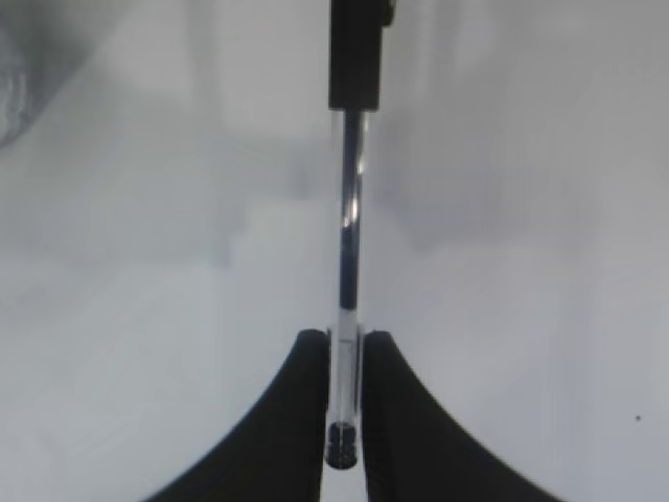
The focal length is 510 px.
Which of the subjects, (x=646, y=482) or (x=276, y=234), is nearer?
(x=276, y=234)

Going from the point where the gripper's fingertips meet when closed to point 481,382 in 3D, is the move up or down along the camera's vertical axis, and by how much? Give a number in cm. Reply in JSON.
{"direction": "down", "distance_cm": 2.8}

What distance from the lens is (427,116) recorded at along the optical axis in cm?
19.8

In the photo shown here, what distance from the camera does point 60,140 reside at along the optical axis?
0.599 feet

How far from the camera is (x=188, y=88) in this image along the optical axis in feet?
0.611

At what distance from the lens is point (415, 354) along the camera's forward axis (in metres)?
0.205

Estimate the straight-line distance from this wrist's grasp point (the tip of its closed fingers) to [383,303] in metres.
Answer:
0.083

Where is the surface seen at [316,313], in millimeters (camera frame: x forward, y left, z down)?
(199, 7, 31)

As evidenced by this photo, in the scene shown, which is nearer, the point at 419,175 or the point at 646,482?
the point at 419,175

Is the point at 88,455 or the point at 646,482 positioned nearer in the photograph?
the point at 88,455

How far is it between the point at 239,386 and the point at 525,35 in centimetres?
17.4

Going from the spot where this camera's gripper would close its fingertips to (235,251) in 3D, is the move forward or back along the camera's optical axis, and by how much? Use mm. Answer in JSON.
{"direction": "forward", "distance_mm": 73}

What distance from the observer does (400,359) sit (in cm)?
10.3

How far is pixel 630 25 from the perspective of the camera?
20.5 centimetres

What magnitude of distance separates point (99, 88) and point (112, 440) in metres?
0.129

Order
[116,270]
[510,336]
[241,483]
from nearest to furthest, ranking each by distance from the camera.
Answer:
[241,483]
[116,270]
[510,336]

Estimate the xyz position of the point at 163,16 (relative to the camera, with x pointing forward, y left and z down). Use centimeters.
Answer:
(18.3, 6.0, -7.7)

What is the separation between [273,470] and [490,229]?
0.516 feet

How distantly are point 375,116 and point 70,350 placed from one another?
0.142 m

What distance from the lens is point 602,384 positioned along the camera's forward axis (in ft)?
0.708

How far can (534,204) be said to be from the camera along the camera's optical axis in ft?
0.676

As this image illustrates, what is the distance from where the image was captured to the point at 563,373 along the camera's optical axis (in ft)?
0.700

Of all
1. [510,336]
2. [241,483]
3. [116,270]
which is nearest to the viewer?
[241,483]

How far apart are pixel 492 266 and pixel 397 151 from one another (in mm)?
60

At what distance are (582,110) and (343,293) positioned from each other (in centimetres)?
14.8

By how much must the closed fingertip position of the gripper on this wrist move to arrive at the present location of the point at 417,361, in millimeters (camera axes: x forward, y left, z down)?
(85, -31, 19)

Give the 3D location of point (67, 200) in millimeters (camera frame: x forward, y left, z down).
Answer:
(185, 95, -12)
